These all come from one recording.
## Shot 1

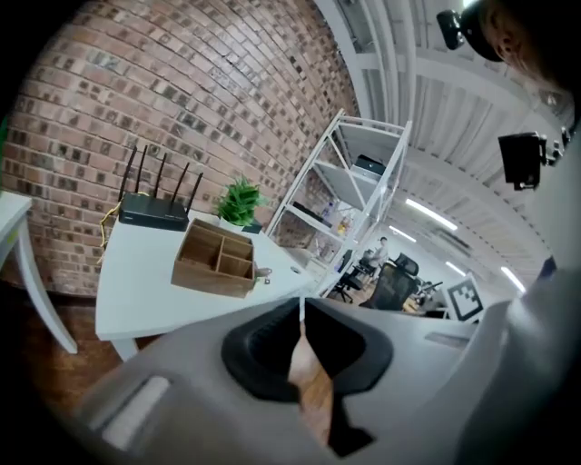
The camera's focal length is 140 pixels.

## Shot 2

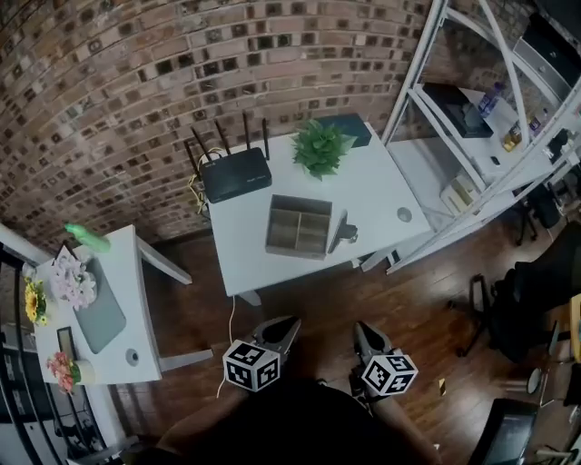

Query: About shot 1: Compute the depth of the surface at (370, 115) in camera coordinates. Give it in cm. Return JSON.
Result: {"answer_cm": 131.6}
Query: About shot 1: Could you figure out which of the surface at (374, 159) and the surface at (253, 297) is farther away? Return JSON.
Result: {"answer": "surface at (374, 159)"}
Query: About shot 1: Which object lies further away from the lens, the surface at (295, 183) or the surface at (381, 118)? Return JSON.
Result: {"answer": "surface at (381, 118)"}
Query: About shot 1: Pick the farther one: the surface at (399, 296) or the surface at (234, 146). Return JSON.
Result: {"answer": "surface at (399, 296)"}
